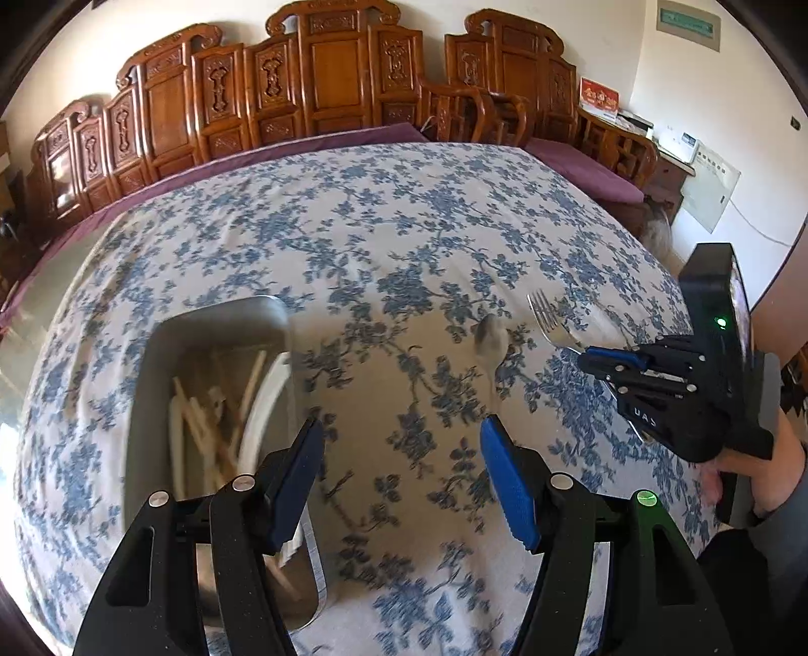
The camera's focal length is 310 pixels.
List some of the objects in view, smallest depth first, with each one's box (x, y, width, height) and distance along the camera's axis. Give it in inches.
1. wooden chopstick: [173, 376, 32, 79]; 7.0 in
2. white plastic utensil: [169, 395, 17, 105]; 7.3 in
3. white plastic utensil: [237, 352, 54, 122]; 7.5 in
4. wooden chopstick: [229, 350, 38, 109]; 8.2 in
5. gray metal tray: [123, 296, 203, 334]; 8.5 in
6. metal spoon: [474, 313, 36, 101]; 10.0 in
7. metal fork: [527, 289, 125, 154]; 10.3 in
8. purple seat cushion: [524, 138, 120, 66]; 31.4 in

